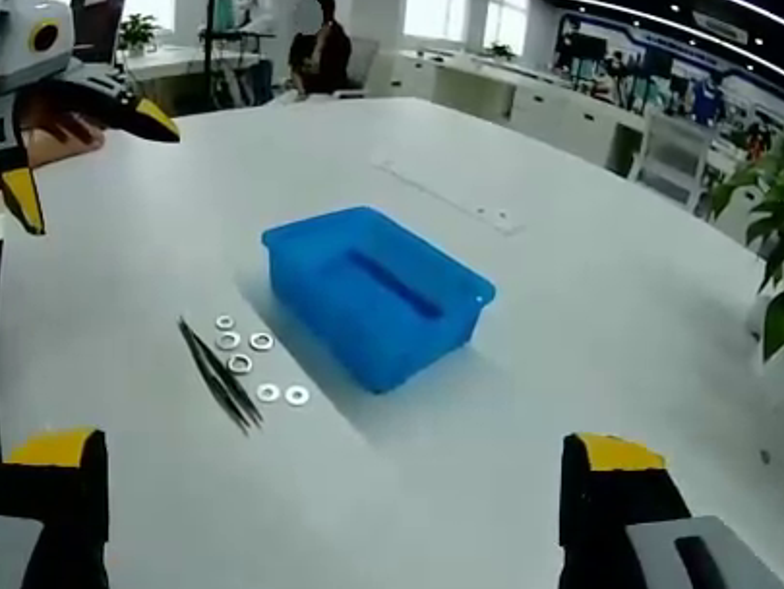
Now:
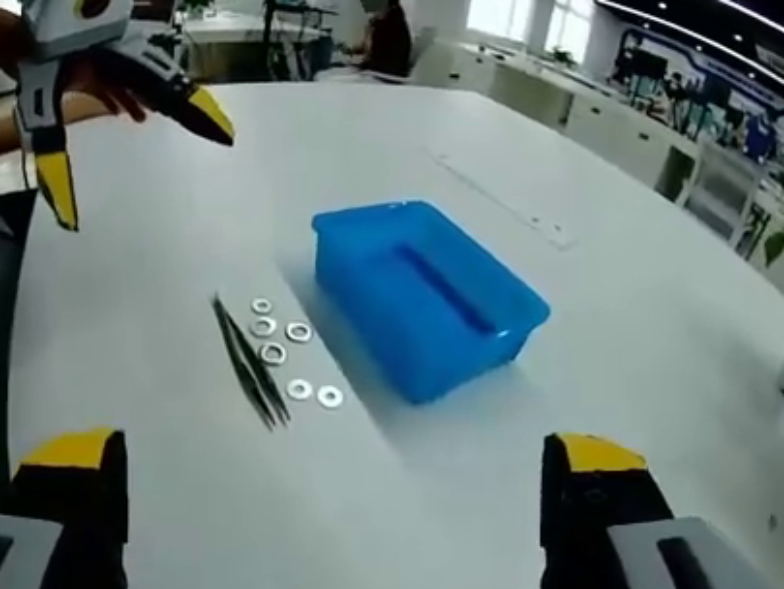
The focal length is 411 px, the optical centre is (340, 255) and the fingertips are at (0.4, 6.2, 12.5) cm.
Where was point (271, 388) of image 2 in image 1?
[241, 394]
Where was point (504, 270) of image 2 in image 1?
[449, 260]
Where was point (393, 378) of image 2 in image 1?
[355, 373]
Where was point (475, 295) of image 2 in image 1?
[424, 287]
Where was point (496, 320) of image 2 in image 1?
[446, 308]
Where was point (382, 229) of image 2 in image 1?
[330, 237]
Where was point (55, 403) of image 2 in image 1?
[38, 423]
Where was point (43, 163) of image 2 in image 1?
[9, 178]
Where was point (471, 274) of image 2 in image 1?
[419, 268]
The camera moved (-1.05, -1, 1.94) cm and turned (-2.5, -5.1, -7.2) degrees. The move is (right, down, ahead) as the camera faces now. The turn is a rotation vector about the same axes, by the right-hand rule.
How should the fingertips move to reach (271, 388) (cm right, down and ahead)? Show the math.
In image 1: (241, 394)
Lens distortion: too large to triangulate
Depth by eye ≈ 25.3 cm
Right of the camera ≈ -4.5 cm
Down from the camera ≈ 8.6 cm
Offset = (right, down, depth) - fingertips = (-4.5, 8.6, 25.3) - (0.4, 6.2, 12.5) = (-4.9, 2.4, 12.8) cm
If I closed now, would that point be between the fingertips? no
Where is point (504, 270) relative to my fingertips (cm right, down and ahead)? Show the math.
In image 1: (449, 260)
Lens distortion: too large to triangulate
Depth by eye ≈ 30.6 cm
Right of the camera ≈ 12.9 cm
Down from the camera ≈ 1.2 cm
Offset = (right, down, depth) - fingertips = (12.9, 1.2, 30.6) - (0.4, 6.2, 12.5) = (12.5, -5.0, 18.1) cm
If I closed now, would that point be between the fingertips? no
